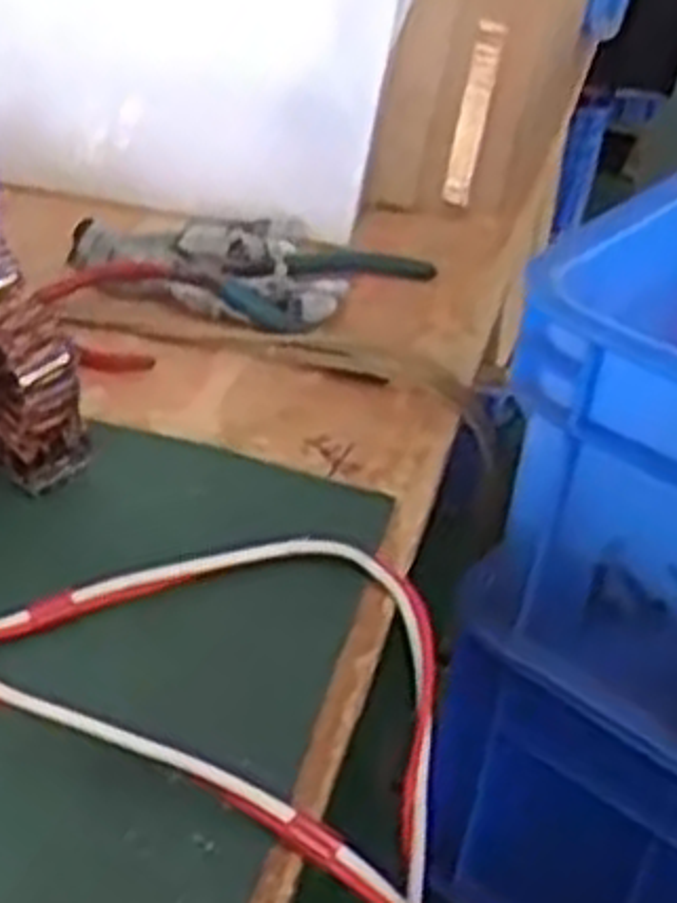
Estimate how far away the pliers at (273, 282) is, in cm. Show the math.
Opposite edges: (67, 259), (435, 275)
Physical size parallel to the image plane ≈ 20.4 cm
Size in pixels = √((435 − 67)² + (275 − 259)²) = 368 px
Focal length ≈ 1400 px
Depth = focal length × physical size ÷ size in pixels = 1400 × 20.4 ÷ 368 = 77.6 cm
